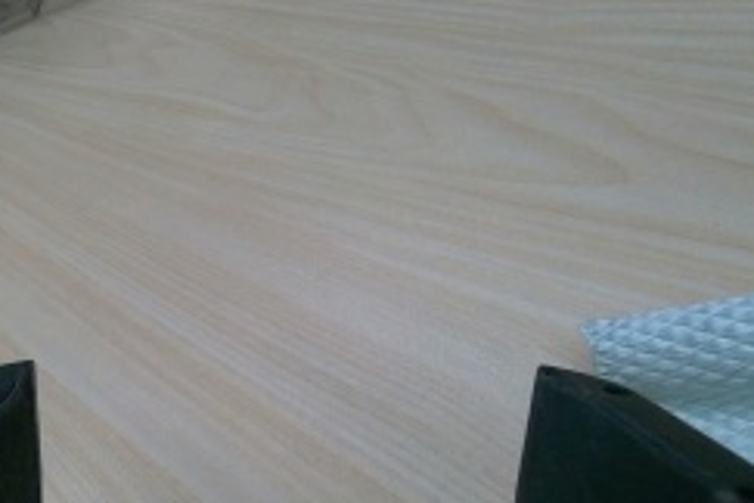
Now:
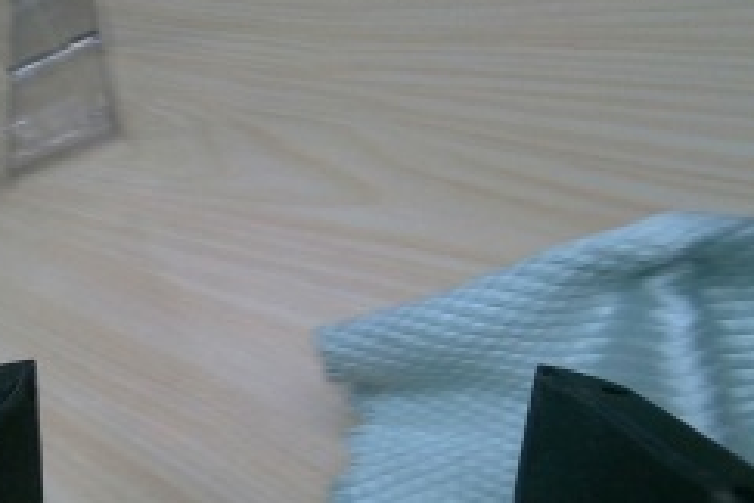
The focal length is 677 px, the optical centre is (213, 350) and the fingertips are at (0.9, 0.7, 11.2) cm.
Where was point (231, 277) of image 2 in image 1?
[447, 259]
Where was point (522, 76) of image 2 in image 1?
out of view
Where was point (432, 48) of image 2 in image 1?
[696, 6]
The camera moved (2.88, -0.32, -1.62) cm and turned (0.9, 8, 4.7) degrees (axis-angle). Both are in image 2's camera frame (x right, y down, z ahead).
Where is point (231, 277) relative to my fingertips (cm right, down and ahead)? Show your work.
Same point in image 1: (447, 259)
Lens distortion: small
Corrected for the turn = (447, 259) rotated by (-0.9, -8, -4.7) degrees = (338, 259)
Shift in x = 338 - 231 = 107 px
Pixels from centre = 338 - 213 = 125 px
Depth = (focal length * move right - pixels from centre * move ahead) / shift = (677 * 2.88 - 125 * (-1.62)) / 107 = (1949.76 - (-202.5)) / 107 = 2152.26 / 107 = 20.1 cm
Right of the camera = (x - centre x) * depth / focal length = (231 - 213) * 20.1 / 677 = 0.5 cm
Down from the camera = (y - centre y) * depth / focal length = (277 - 350) * 20.1 / 677 = -2.2 cm
From the fingertips = (right, down, depth) - fingertips = (0.5, -2.2, 20.1) - (0.9, 0.7, 11.2) = (-0.4, -2.9, 8.9) cm
Would closing now pinch that exact spot? no
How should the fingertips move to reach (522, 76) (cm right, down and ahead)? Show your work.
Same point in image 1: out of view, so can't triangulate
Depth: about 21.3 cm
Right of the camera = (x - centre x) * depth / focal length = (522 - 213) * 21.3 / 677 = 9.7 cm
Down from the camera = (y - centre y) * depth / focal length = (76 - 350) * 21.3 / 677 = -8.6 cm
From the fingertips = (right, down, depth) - fingertips = (9.7, -8.6, 21.3) - (0.9, 0.7, 11.2) = (8.8, -9.3, 10.1) cm
Would closing now pinch that exact spot? no
